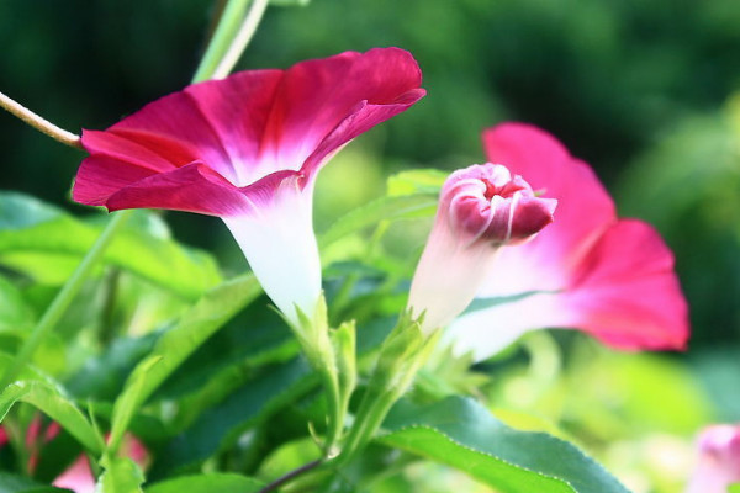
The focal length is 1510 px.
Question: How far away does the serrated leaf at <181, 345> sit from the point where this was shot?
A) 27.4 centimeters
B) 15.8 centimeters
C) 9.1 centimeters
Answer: A) 27.4 centimeters

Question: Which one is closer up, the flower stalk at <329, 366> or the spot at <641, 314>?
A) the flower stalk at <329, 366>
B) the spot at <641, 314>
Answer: A) the flower stalk at <329, 366>

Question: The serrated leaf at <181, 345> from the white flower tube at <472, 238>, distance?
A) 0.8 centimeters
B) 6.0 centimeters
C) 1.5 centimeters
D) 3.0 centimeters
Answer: B) 6.0 centimeters

